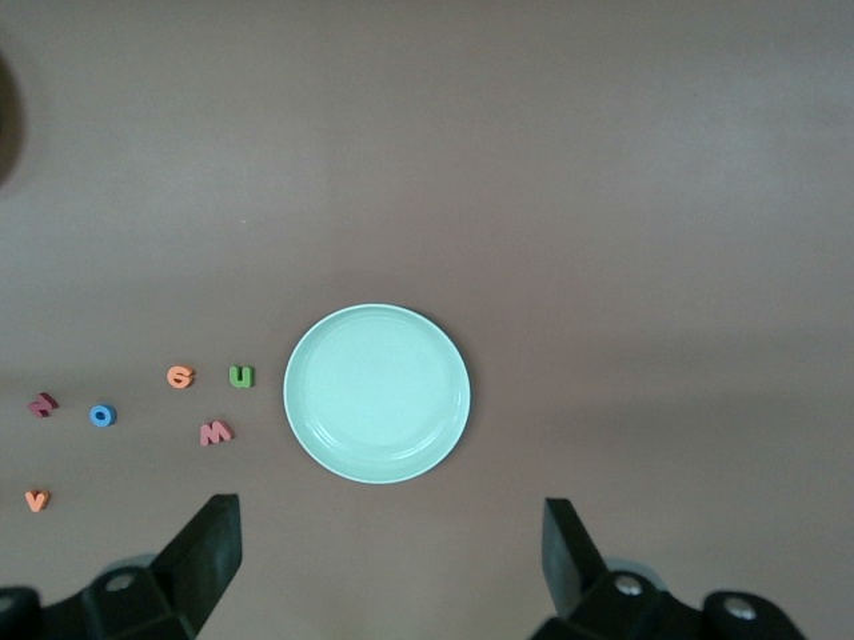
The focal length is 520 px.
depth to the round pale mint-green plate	566 mm.
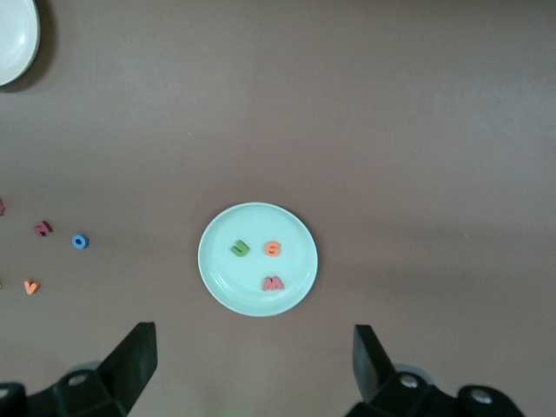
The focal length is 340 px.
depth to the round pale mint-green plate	584 mm.
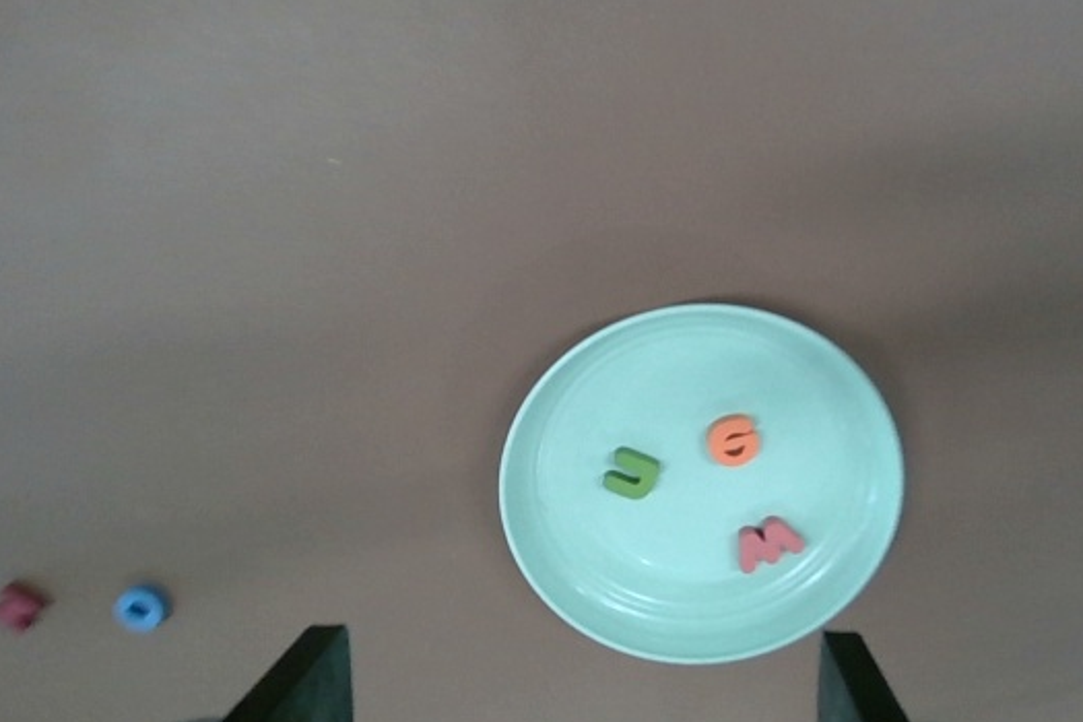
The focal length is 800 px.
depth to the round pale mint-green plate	429 mm.
